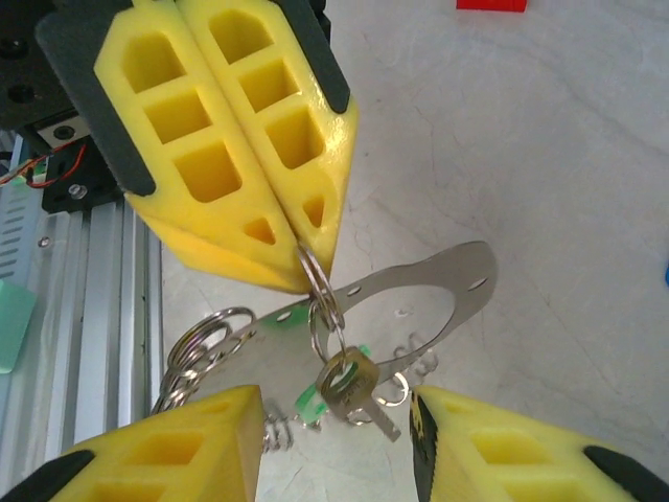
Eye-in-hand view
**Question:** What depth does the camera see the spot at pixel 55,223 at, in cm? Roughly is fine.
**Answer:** 35

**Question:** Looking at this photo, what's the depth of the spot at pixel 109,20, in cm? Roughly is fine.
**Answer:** 8

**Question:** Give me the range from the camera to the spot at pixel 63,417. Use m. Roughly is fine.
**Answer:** 0.27

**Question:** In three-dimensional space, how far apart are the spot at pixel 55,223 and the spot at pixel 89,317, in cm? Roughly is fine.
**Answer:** 10

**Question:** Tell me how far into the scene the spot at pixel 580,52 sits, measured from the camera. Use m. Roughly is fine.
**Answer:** 0.35

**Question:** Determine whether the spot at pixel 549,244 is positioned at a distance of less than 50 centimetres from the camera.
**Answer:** yep

